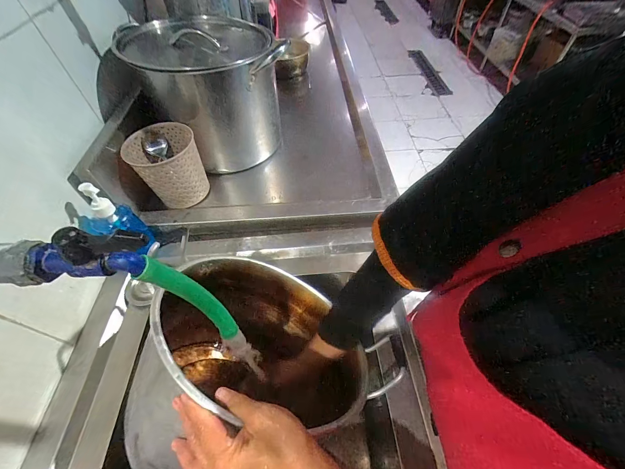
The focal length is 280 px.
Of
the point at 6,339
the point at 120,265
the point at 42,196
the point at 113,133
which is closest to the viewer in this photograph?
the point at 120,265

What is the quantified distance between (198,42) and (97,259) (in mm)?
573

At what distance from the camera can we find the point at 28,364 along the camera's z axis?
38.9 cm

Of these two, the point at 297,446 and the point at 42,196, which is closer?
the point at 297,446

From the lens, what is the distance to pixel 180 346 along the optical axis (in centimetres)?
53.2

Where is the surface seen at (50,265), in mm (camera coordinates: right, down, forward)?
(-202, 24, 214)

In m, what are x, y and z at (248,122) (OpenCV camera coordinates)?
(-0.149, -0.259, 0.646)

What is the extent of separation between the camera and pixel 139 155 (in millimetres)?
591

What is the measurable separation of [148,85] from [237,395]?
0.61 metres

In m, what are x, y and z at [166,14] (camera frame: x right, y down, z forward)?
(-0.391, -0.585, 0.745)

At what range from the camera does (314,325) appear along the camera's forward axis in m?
0.54

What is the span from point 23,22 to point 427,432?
83.9 cm

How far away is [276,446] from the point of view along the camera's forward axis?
23.2 cm

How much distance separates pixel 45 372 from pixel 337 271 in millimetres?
490

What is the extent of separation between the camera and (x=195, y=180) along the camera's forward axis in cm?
60.5

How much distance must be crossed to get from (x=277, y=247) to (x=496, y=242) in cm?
42.6

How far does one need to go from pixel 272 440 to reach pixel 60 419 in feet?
1.30

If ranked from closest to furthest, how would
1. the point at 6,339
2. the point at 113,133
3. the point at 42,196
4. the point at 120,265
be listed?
the point at 120,265
the point at 6,339
the point at 42,196
the point at 113,133

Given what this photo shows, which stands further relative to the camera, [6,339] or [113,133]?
[113,133]

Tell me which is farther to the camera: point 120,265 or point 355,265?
point 355,265

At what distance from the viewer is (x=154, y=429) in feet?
1.01

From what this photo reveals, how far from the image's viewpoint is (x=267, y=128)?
698mm

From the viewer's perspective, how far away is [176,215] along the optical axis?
610mm
